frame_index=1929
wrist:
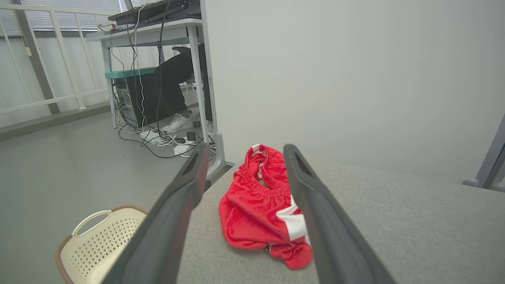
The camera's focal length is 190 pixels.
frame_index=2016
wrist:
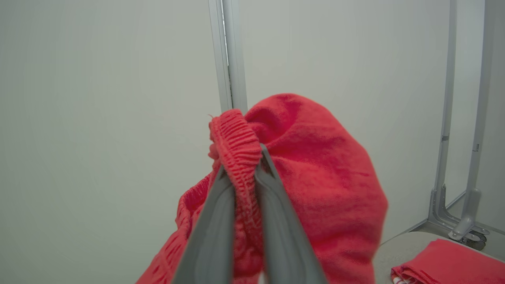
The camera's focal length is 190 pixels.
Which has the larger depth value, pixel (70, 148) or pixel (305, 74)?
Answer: Pixel (305, 74)
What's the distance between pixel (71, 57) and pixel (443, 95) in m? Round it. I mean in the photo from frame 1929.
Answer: 3.39 meters
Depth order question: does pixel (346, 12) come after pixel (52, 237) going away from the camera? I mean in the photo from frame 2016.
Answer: Yes
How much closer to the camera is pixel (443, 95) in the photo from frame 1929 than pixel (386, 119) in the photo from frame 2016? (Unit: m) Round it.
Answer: 0.15 meters
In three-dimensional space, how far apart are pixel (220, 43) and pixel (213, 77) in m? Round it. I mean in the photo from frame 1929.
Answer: 0.15 meters
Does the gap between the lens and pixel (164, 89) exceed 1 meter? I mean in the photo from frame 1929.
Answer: Yes
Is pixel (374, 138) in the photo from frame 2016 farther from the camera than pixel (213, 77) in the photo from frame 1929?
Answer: No
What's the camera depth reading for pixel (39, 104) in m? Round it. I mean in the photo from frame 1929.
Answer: 2.19 meters
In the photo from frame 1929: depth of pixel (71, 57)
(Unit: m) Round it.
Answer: 2.28 meters
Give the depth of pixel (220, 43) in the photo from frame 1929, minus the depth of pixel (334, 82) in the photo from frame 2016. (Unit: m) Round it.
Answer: 0.26 meters
